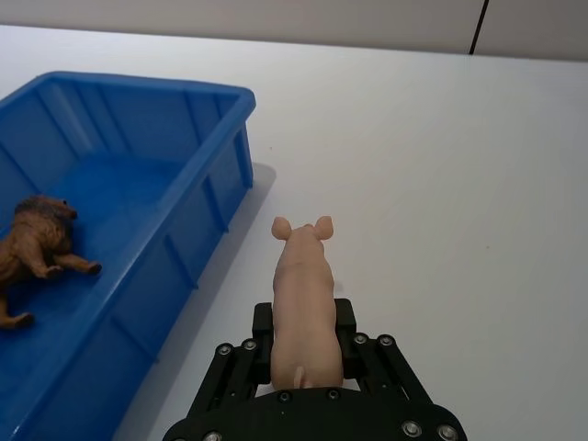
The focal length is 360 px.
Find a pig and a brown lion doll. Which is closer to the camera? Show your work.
Pig: pixel (307, 362), depth ≈ 13.5 cm
Brown lion doll: pixel (35, 248), depth ≈ 21.4 cm
Comparison: 13.5 < 21.4
Closer: pig
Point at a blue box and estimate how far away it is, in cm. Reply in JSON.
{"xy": [145, 155], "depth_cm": 30.5}
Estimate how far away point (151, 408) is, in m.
0.18
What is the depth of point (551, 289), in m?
0.21
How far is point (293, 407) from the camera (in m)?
0.10
